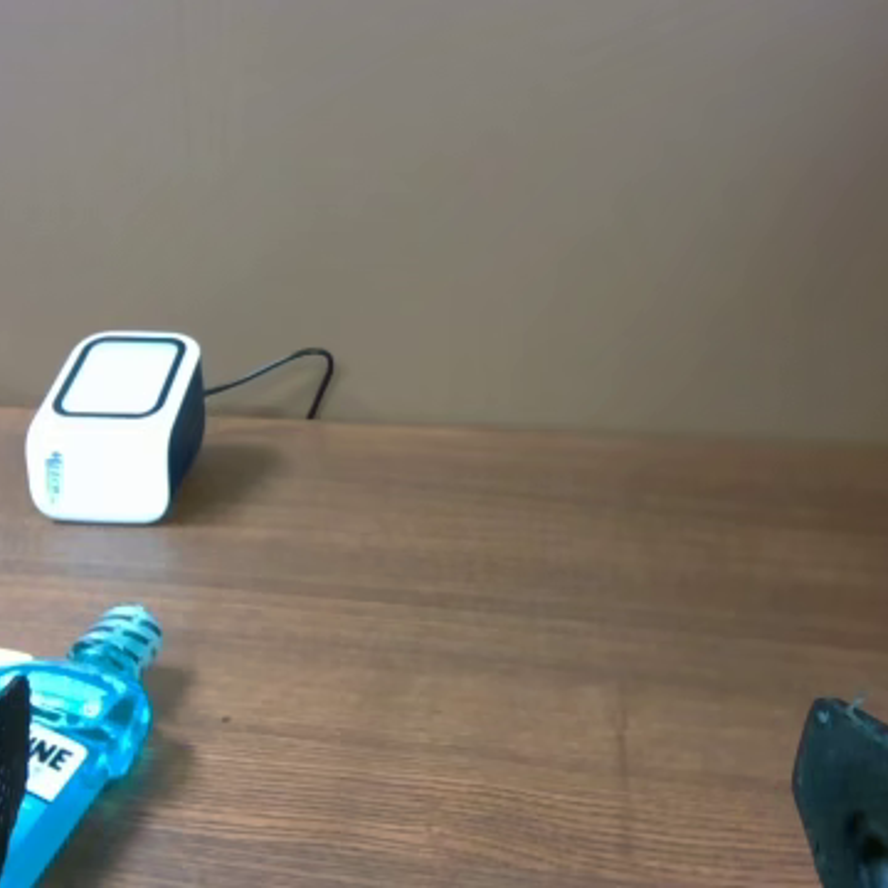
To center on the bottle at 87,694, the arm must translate left.
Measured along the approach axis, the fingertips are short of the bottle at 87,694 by 0.166 meters.
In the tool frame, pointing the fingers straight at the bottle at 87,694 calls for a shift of 0.126 meters to the left and 0.145 meters down.
